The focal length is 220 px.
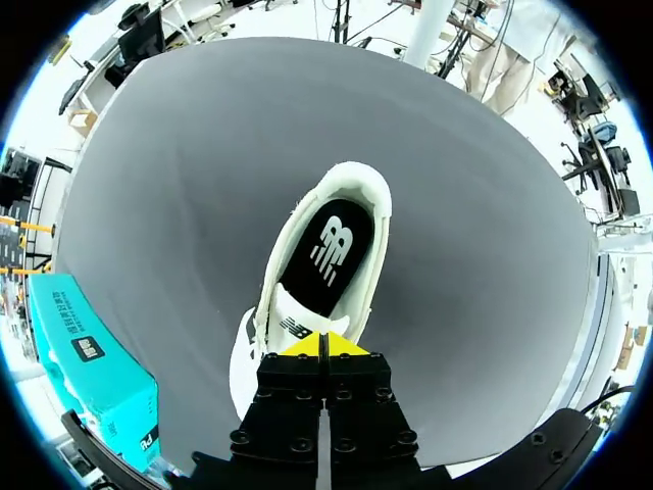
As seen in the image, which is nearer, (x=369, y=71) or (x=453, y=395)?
(x=453, y=395)

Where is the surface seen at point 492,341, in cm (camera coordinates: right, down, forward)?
(24.5, 13.3, 22.4)

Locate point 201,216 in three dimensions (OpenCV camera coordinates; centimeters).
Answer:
(-15.7, -4.3, 24.1)

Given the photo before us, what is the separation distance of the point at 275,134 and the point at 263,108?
5.7 centimetres

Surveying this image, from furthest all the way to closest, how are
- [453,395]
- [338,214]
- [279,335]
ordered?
[453,395], [338,214], [279,335]

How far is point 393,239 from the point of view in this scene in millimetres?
237

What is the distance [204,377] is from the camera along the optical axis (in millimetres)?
223

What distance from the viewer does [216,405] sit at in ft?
0.720

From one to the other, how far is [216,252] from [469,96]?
0.501 metres

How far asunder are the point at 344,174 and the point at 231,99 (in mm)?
277

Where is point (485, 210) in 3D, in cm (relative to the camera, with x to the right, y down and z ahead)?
(22.6, -5.6, 24.0)

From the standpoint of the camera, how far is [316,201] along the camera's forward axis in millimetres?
147

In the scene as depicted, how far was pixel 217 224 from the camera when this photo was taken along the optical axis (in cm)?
24.0

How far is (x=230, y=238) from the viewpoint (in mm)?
238

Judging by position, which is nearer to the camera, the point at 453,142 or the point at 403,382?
the point at 403,382

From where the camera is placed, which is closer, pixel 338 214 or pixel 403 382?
pixel 338 214

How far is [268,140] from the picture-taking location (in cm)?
24.8

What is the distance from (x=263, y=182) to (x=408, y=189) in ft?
0.576

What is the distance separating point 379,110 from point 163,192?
33.4 centimetres

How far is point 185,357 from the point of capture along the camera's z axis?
22.6cm

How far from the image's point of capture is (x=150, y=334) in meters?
0.228

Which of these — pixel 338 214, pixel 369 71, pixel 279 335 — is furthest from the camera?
pixel 369 71

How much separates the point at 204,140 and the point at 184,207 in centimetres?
10.5
